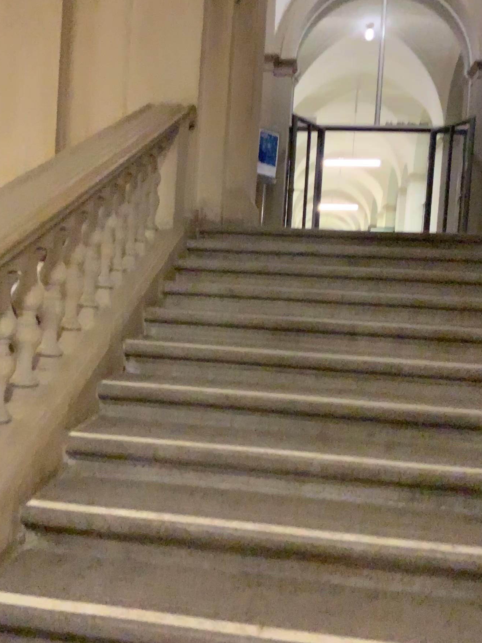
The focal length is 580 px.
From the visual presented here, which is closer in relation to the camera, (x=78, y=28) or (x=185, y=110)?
(x=185, y=110)

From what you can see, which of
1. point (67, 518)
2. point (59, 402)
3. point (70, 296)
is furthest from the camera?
point (70, 296)

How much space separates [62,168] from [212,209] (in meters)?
1.92

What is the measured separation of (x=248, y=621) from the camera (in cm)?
160

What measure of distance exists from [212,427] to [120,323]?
2.67 ft

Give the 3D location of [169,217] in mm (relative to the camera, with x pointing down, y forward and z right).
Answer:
(-706, 3910, -486)

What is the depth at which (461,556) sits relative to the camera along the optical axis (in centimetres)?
181

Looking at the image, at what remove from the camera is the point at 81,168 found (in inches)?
103

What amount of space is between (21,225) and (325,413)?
1448mm

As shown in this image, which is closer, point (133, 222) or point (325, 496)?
point (325, 496)

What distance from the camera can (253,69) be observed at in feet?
14.9

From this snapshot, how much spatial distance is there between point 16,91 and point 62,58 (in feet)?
1.45

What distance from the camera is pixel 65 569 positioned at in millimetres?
1814

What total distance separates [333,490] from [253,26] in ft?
12.5

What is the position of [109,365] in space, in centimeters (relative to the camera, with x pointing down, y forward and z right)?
(21, 275, -63)

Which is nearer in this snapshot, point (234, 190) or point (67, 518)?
point (67, 518)

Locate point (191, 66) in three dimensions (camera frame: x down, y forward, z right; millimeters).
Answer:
(-1877, 4247, -368)

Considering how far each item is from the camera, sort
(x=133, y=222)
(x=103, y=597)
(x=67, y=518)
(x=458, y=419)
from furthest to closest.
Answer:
(x=133, y=222) > (x=458, y=419) > (x=67, y=518) > (x=103, y=597)

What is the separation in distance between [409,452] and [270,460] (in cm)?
55

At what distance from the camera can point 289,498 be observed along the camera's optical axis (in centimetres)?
211

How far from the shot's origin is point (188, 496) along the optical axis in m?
2.11

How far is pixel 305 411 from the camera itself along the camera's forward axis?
253 cm

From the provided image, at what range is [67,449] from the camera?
227cm
